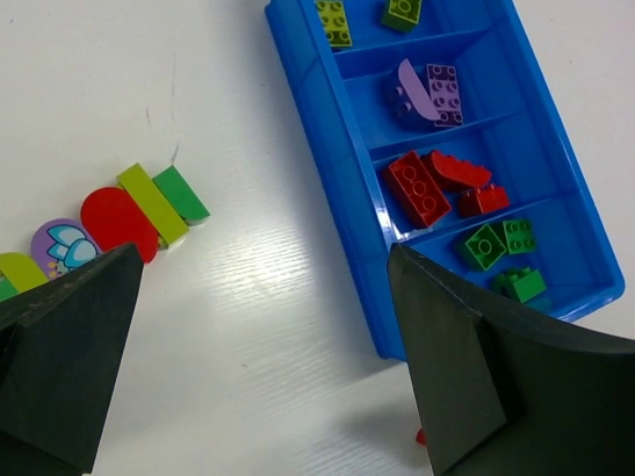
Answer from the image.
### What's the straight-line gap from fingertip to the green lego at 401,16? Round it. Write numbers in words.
Thirty-six centimetres.

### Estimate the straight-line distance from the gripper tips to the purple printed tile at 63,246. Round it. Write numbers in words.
Twenty-one centimetres.

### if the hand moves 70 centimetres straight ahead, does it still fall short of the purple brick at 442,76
No.

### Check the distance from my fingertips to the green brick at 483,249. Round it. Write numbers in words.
Thirty-three centimetres.

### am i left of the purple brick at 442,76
Yes.

